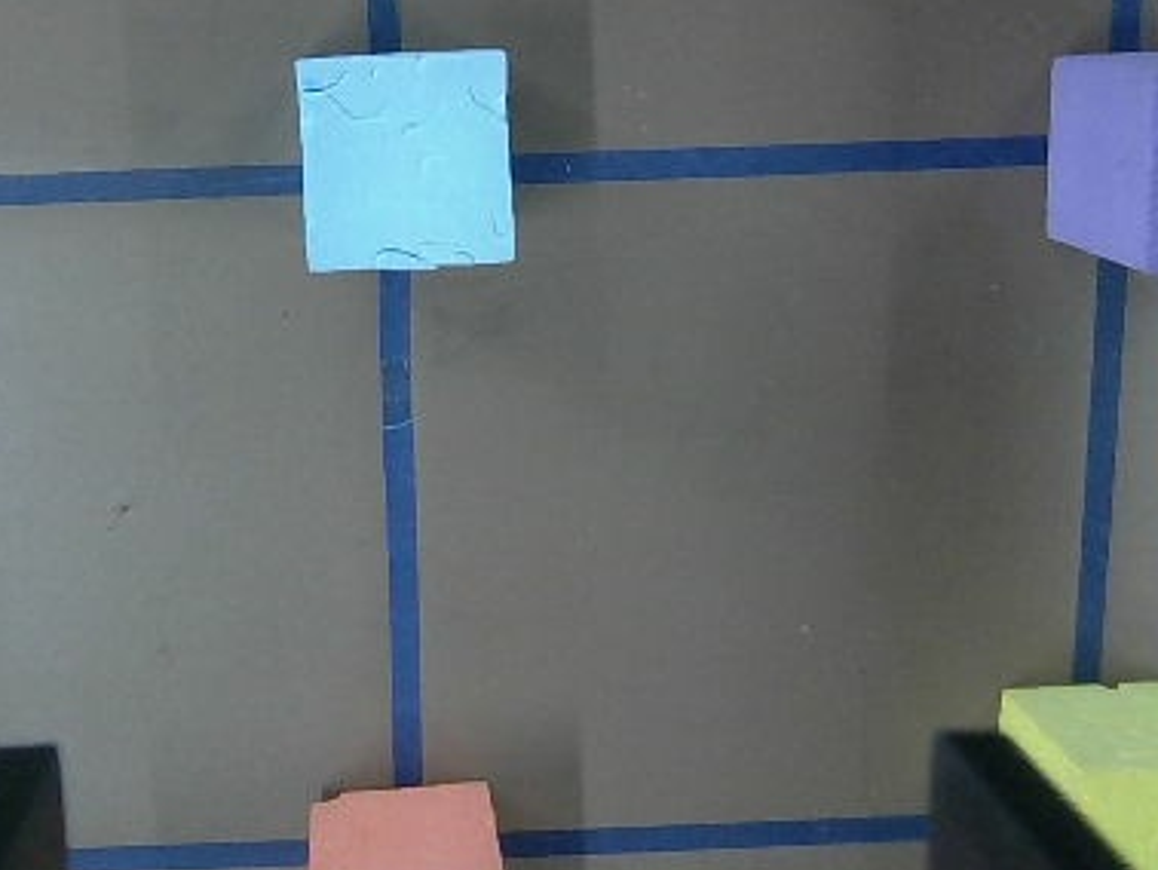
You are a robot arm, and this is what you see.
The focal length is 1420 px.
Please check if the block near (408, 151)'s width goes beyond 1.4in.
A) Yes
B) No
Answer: A
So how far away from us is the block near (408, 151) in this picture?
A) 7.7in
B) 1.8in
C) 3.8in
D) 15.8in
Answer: D
